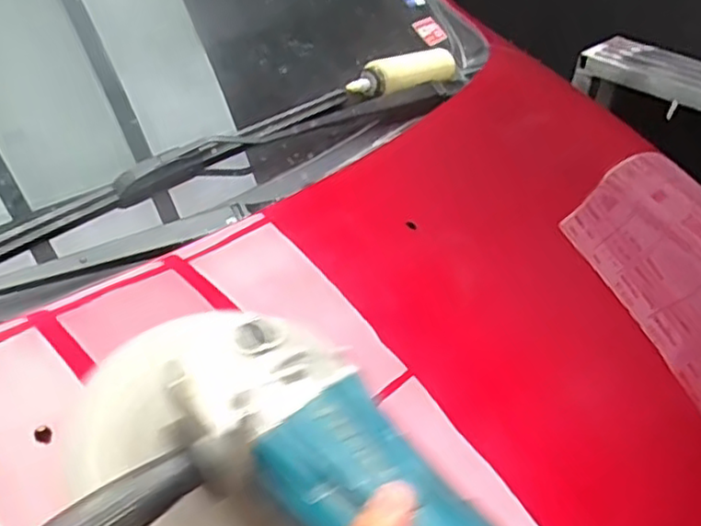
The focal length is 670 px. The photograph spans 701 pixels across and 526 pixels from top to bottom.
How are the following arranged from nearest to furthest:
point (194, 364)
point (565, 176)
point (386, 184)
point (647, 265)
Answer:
point (194, 364) < point (565, 176) < point (647, 265) < point (386, 184)

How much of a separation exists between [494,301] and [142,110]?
118.1 centimetres

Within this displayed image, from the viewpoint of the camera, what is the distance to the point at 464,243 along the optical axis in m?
1.728

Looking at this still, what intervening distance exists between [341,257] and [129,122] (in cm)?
74.7

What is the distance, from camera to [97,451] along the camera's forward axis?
447 millimetres

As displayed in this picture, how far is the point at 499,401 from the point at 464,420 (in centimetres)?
14.0

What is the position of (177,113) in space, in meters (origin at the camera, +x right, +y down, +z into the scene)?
(-0.538, -0.464, 2.067)

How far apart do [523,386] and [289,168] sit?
1.245 meters

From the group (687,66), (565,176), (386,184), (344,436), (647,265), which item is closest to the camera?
(344,436)

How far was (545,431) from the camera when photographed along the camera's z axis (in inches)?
71.90

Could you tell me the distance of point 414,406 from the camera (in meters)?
1.964

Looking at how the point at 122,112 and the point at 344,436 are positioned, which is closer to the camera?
the point at 344,436

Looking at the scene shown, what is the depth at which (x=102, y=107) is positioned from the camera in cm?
185.9

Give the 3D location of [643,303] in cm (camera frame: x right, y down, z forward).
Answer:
(63.2, 8.8, 143.8)

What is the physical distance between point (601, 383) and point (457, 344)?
1.316ft

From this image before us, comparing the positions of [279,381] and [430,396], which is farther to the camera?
[430,396]

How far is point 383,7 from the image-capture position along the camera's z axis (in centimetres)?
106.5

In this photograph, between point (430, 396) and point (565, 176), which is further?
point (430, 396)

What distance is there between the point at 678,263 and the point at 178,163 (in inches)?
42.03

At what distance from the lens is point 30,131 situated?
5.744 feet

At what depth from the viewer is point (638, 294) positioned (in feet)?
4.746

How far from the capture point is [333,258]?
216.0 cm

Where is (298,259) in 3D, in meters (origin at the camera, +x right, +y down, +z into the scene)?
(-0.182, -0.011, 2.334)
